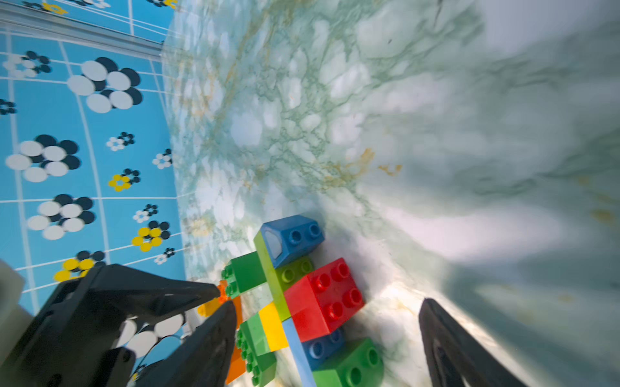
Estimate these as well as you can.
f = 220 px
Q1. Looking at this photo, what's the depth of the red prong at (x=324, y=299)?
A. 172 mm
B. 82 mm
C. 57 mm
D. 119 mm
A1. D

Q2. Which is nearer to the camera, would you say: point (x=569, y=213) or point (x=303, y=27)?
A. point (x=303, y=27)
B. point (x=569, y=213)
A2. B

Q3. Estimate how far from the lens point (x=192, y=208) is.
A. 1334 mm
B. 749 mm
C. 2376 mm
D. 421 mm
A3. D

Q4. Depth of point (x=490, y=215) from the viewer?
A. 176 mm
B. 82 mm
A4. B

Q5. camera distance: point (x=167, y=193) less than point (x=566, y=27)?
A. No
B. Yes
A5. A

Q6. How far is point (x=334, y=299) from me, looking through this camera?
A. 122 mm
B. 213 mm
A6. A

